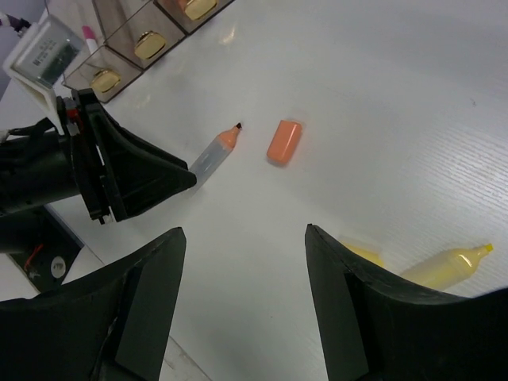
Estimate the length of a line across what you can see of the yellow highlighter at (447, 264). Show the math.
True size: about 2.6 cm
Edge pixels: (441, 251), (457, 283)
Apparent size = sqrt((457 - 441)^2 + (283 - 251)^2) = 36 px
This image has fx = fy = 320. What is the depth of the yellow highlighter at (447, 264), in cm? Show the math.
Depth = focal length * true size / apparent size = 320 * 2.6 / 36 = 23.1 cm
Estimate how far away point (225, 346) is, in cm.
31.7
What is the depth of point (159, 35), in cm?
36.5
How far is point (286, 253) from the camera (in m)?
0.30
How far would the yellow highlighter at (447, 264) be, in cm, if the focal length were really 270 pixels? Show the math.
Depth = focal length * true size / apparent size = 270 * 2.6 / 36 = 19.5 cm
